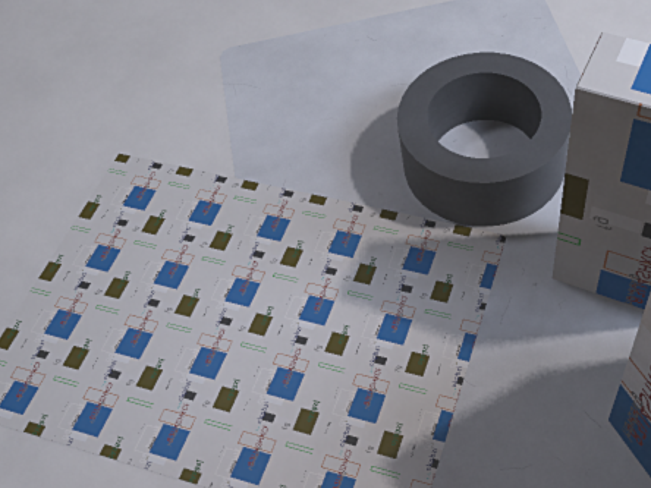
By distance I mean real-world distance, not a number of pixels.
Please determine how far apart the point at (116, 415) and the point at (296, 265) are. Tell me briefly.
Just about 14.3 cm.
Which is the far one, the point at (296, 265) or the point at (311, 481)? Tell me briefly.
It would be the point at (296, 265).
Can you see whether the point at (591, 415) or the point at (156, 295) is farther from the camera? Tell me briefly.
The point at (156, 295), by depth.
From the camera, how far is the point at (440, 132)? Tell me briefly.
It's 57.6 cm away.
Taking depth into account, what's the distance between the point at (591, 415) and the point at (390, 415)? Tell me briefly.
Around 11.7 cm.
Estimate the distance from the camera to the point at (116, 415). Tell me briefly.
50.3 cm, roughly.
